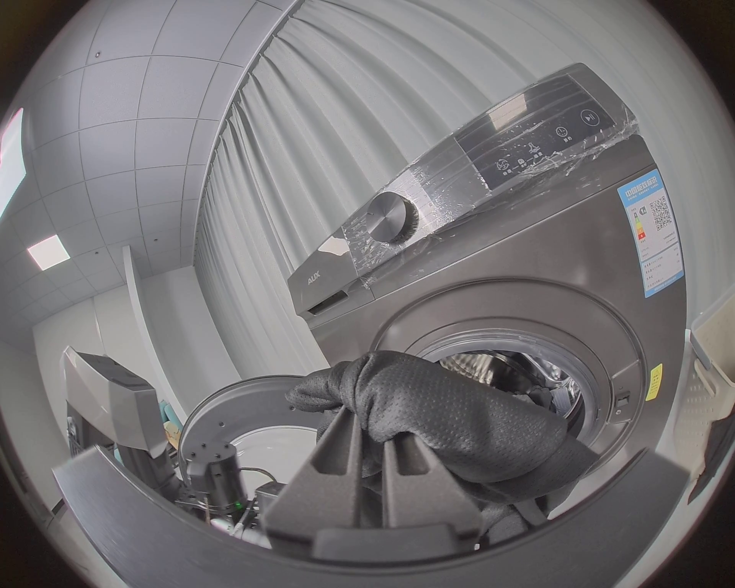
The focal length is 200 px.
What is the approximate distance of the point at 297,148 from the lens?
956mm

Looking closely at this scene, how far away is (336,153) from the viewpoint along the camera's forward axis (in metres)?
0.85

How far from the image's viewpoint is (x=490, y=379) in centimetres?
55.5

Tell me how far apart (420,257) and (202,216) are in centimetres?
342.0

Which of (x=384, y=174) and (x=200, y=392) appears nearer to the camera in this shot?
(x=384, y=174)

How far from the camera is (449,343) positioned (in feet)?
0.81

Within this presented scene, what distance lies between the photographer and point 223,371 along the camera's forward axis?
9.433ft

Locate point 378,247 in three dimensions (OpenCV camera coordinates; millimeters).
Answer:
(13, -59, 249)

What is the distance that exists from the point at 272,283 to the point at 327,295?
1.27 meters

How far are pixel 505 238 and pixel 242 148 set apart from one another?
2.01 meters

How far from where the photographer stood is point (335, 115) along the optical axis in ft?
2.51

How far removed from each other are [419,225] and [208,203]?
303.6cm

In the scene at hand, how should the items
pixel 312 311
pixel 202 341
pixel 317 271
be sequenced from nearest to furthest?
pixel 317 271
pixel 312 311
pixel 202 341

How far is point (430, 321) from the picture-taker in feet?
0.85

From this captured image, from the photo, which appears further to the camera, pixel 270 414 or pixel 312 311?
pixel 312 311

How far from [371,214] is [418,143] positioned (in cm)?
64.1

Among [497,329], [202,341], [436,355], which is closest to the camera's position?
[497,329]

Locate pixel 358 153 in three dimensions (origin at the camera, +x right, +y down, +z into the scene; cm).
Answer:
(-4.4, -62.0, 76.9)

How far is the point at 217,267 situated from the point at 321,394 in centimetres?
293.2

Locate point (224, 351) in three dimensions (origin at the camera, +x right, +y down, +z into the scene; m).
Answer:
(-2.565, 1.041, 3.021)

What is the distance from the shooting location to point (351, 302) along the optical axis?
317 mm

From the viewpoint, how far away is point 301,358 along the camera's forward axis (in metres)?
1.49

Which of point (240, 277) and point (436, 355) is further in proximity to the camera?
point (240, 277)
